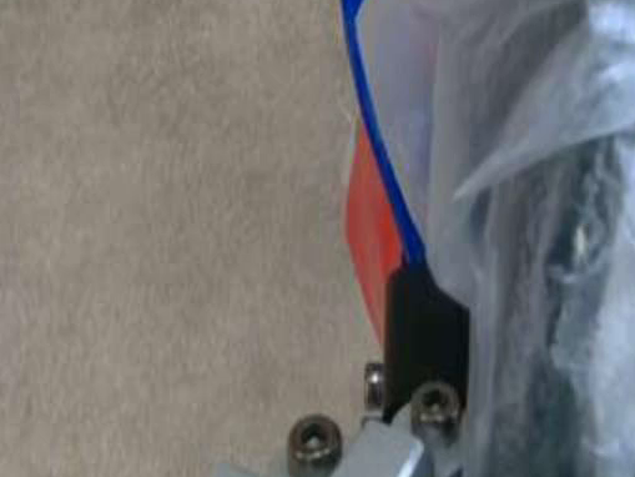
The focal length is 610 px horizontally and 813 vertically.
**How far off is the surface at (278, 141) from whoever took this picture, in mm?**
456 millimetres.

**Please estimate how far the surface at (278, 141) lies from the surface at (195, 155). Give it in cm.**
6 centimetres.

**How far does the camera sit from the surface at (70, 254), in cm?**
43 centimetres.

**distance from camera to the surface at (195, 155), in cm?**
45 centimetres.

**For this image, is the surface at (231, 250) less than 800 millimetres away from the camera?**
Yes.

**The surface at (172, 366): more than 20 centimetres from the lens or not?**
Yes.

